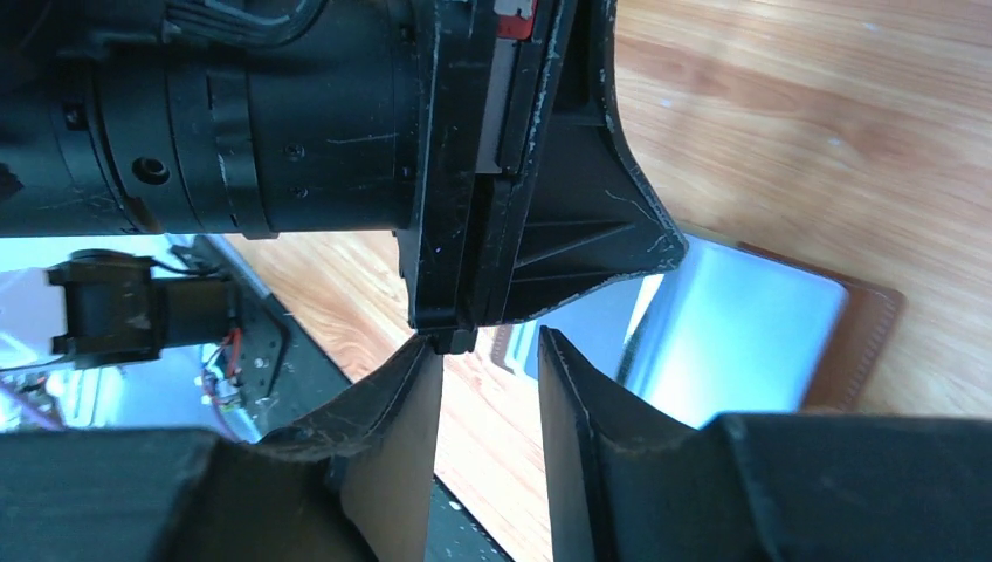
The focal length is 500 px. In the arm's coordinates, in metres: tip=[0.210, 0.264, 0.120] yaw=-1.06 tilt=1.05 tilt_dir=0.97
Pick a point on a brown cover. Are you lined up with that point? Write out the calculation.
Brown cover: at (866, 322)
Going straight down, the gripper lands at: (626, 316)
Error right in the picture ≈ 0.091 m
Error up in the picture ≈ 0.002 m
Picture right, in the arm's axes = (cos(yaw), sin(yaw)) = (cos(-1.06), sin(-1.06)) = (0.489, -0.872)
Picture up, in the arm's axes = (-sin(yaw), cos(yaw)) = (0.872, 0.489)
Move = error right × picture right + error up × picture up = 0.091 × (0.489, -0.872) + 0.002 × (0.872, 0.489) = (0.046, -0.078) m
New position = tip + move = (0.210, 0.264) + (0.046, -0.078) = (0.256, 0.186) m
Distance to move = √(0.046² + (-0.078)²) = 0.091 m
Lined up (within 0.02 m)? 0.091 ≥ 0.02, so no
